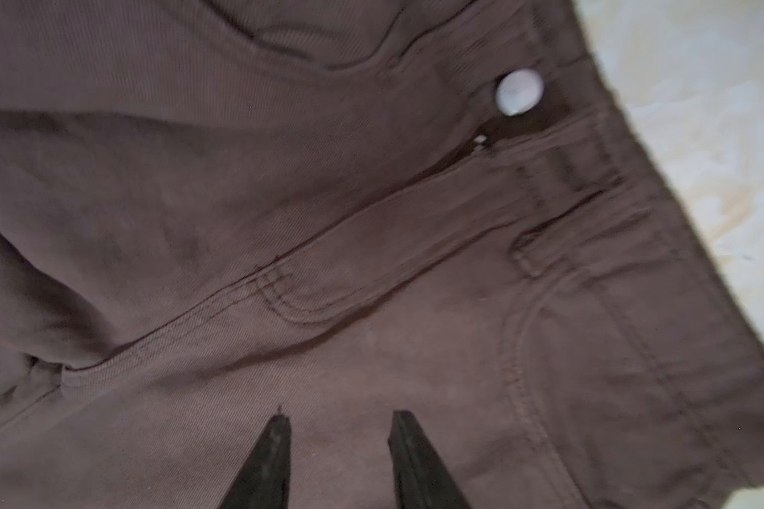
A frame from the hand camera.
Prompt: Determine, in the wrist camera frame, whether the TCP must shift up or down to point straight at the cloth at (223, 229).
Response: Up

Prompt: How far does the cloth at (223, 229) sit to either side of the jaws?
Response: 0.062 meters to the left

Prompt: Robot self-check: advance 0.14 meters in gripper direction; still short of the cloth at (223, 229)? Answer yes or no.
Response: No

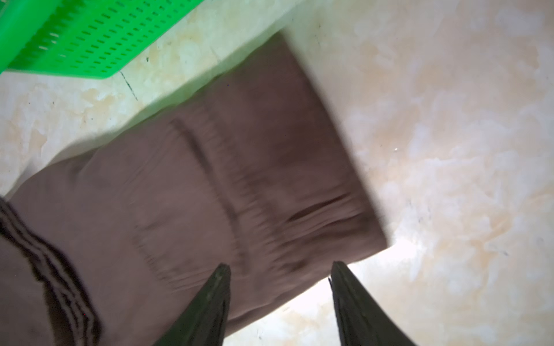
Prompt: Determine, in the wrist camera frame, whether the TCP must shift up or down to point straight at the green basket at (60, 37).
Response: Up

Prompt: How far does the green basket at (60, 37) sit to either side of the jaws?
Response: 0.155 meters to the left

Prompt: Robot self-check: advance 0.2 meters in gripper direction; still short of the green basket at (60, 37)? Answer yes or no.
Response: No

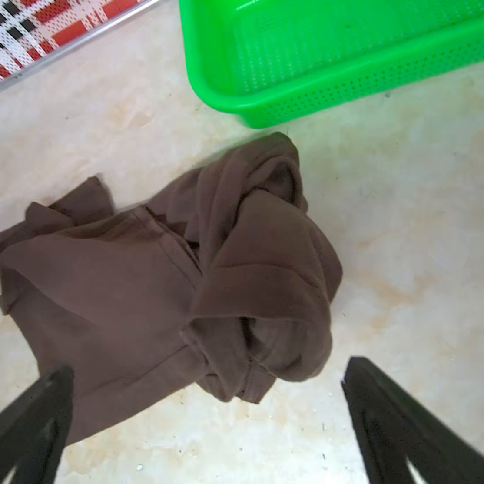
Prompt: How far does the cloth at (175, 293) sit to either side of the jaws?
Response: 0.028 meters to the left

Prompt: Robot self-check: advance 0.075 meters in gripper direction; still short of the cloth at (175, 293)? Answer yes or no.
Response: Yes

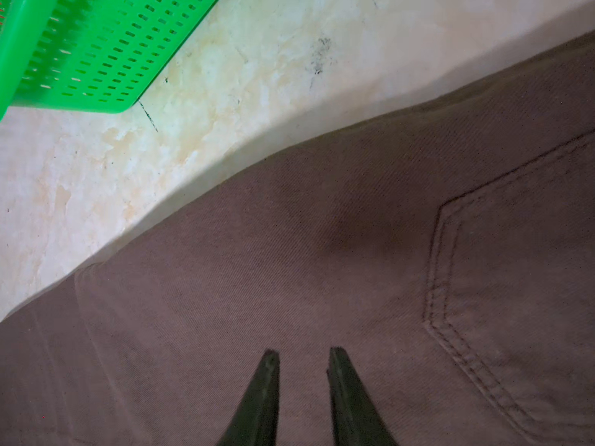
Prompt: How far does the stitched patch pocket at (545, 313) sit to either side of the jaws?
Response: 0.102 meters to the right

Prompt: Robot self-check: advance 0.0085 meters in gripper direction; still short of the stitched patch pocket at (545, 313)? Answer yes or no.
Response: Yes

